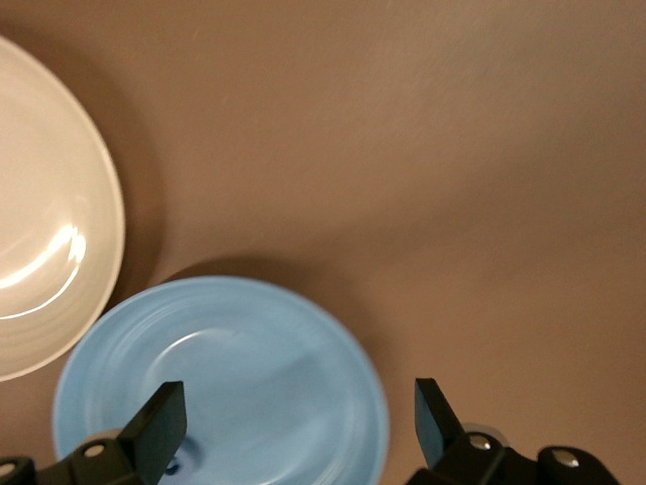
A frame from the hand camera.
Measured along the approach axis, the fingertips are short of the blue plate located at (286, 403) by 3.3 inches.
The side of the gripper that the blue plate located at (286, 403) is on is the left.
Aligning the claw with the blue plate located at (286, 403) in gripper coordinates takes 0.5 inches to the left and 2.1 inches down.
